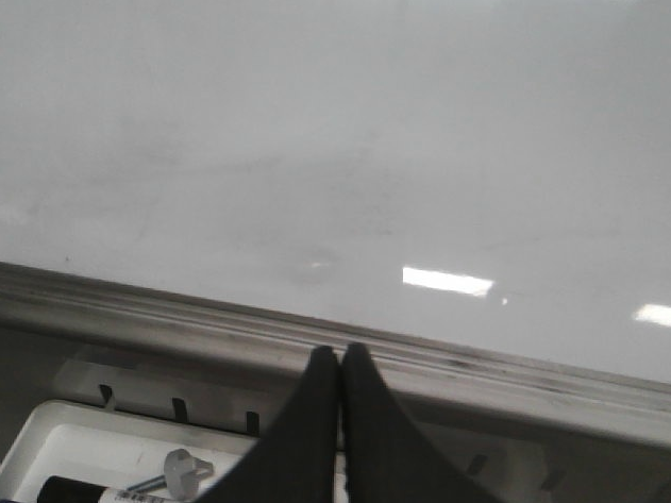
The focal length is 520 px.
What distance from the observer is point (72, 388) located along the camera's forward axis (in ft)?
0.95

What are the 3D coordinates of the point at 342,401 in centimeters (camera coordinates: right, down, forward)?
(0.1, 2.5, 8.9)

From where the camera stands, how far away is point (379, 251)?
168 millimetres

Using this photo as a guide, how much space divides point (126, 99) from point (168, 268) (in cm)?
5.8

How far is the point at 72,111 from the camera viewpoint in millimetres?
174

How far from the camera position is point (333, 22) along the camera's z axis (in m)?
0.17

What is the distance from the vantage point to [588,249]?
16.3 centimetres

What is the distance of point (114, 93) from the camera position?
0.568ft

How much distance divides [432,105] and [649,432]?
0.12 metres

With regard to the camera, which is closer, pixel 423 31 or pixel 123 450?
pixel 423 31

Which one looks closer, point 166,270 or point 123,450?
point 166,270

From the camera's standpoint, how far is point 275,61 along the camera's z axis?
6.66 inches

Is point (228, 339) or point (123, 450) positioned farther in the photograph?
point (123, 450)

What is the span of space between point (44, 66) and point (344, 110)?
0.10 metres

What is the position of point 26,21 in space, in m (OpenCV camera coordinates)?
(-0.104, -0.077, 0.175)

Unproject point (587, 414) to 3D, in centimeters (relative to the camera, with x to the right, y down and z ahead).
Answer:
(7.6, 4.9, 15.9)

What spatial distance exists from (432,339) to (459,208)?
0.04 m

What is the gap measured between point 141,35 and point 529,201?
0.449 ft

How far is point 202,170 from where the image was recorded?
0.563ft

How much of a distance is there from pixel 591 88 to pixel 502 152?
0.109ft

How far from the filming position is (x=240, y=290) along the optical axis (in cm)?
17.1
